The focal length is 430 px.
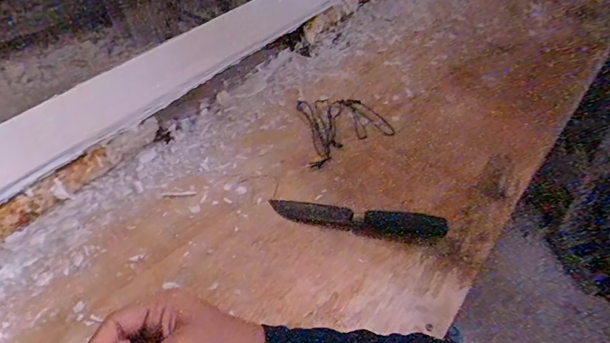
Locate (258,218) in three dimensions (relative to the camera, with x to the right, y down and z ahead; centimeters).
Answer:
(-5.8, 5.9, 54.2)

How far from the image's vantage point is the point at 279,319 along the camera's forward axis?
0.46 m

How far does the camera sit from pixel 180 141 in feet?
2.06

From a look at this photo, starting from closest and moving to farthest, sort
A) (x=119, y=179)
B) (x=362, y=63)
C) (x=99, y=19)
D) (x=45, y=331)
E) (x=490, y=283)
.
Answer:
(x=45, y=331) < (x=490, y=283) < (x=119, y=179) < (x=362, y=63) < (x=99, y=19)

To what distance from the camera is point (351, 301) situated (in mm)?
473

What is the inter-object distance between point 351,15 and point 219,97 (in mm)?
390

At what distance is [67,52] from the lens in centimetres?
212.7

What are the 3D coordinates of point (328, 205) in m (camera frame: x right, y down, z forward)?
(0.030, 0.043, 0.552)

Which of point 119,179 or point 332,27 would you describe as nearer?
point 119,179

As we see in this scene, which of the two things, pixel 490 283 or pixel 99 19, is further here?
pixel 99 19

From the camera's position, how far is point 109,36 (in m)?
2.13

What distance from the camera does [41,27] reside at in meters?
2.02

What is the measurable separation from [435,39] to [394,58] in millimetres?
139

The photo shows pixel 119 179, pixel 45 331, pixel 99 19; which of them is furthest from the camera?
pixel 99 19

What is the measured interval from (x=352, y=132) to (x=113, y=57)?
1.93 metres

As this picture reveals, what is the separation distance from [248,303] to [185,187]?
18.6cm

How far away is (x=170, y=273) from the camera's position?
475mm

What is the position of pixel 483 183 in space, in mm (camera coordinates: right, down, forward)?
(268, 18, 648)

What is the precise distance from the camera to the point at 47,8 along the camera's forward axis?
2.00 m

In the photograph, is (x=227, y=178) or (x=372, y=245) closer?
(x=372, y=245)

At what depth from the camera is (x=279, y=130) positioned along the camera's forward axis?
66.3 cm

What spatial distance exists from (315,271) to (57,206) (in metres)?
0.33

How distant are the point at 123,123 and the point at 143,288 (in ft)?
0.78
